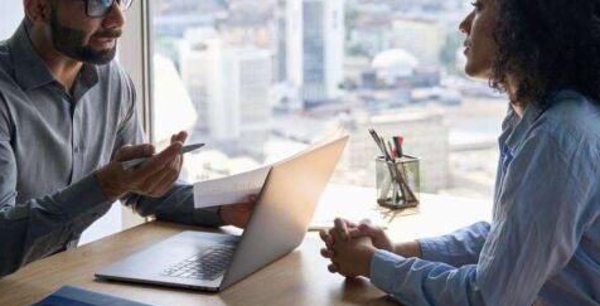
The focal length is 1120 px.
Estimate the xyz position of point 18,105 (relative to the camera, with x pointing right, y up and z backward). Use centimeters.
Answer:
(-56, 10, -221)

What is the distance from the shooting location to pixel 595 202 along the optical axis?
1.74 metres

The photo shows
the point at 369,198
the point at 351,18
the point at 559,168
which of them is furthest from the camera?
the point at 351,18

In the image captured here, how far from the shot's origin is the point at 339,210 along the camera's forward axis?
2753mm

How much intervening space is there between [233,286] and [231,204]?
0.31 m

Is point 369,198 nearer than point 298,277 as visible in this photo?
No

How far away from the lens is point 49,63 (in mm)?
2330

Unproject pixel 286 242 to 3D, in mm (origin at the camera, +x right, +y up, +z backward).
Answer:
(-25, -169, -2120)

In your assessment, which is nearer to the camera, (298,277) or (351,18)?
(298,277)

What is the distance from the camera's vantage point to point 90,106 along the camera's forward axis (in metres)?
2.44

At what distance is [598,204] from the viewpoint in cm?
174

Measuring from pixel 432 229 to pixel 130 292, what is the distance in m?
0.78

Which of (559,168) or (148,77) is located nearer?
(559,168)

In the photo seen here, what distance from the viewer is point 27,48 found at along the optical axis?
2290mm

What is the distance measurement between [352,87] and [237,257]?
144 centimetres

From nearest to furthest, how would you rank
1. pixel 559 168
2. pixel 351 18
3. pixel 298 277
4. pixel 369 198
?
pixel 559 168, pixel 298 277, pixel 369 198, pixel 351 18

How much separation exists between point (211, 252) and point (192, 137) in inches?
63.9

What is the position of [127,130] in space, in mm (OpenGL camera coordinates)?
(-400, 53, -2590)

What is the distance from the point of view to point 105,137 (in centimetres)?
248

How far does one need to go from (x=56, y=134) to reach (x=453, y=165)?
1249mm

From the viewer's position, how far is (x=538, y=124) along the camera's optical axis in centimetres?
177

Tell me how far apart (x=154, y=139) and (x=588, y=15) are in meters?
2.29

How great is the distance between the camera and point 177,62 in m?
3.78
